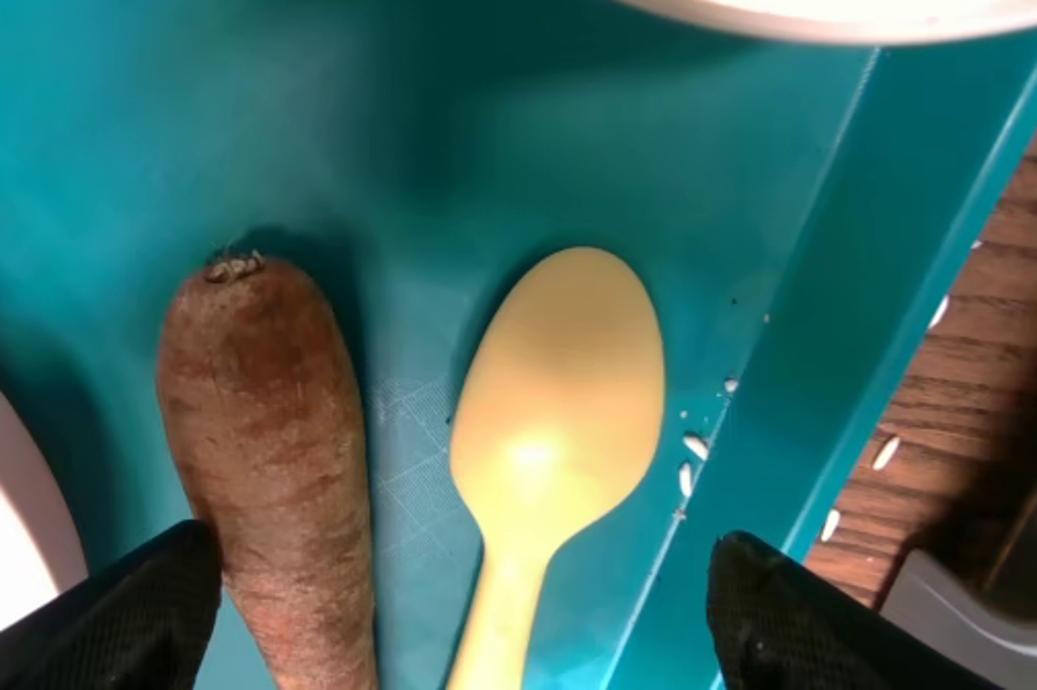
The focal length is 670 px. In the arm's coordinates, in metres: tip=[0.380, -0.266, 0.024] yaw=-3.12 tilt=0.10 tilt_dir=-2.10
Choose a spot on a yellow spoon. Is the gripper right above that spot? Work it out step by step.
Yellow spoon: at (561, 399)
Where the gripper would land: (455, 486)
Error right in the picture ~ 0.016 m
Error up in the picture ~ 0.017 m
Picture right, in the arm's axes = (cos(yaw), sin(yaw)) = (cos(-3.12), sin(-3.12)) = (-1.000, -0.022)
Picture up, in the arm's axes = (-sin(yaw), cos(yaw)) = (0.022, -1.000)
Move = error right * picture right + error up * picture up = 0.016 * (-1.000, -0.022) + 0.017 * (0.022, -1.000) = (-0.016, -0.017) m
Target = tip + move = (0.380, -0.266) + (-0.016, -0.017) = (0.364, -0.283) m
Distance to move = sqrt((-0.016)**2 + (-0.017)**2) = 0.023 m
Lined up (within 0.02 m)? 0.023 >= 0.02, so no
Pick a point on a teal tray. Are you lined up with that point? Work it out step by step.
Teal tray: at (403, 116)
Where the gripper would land: (455, 486)
Error right in the picture ~ -0.008 m
Error up in the picture ~ 0.059 m
Picture right, in the arm's axes = (cos(yaw), sin(yaw)) = (cos(-3.12), sin(-3.12)) = (-1.000, -0.022)
Picture up, in the arm's axes = (-sin(yaw), cos(yaw)) = (0.022, -1.000)
Move = error right * picture right + error up * picture up = -0.008 * (-1.000, -0.022) + 0.059 * (0.022, -1.000) = (0.009, -0.059) m
Target = tip + move = (0.380, -0.266) + (0.009, -0.059) = (0.389, -0.325) m
Distance to move = sqrt(0.009**2 + (-0.059)**2) = 0.060 m
Lined up (within 0.02 m)? 0.060 >= 0.02, so no
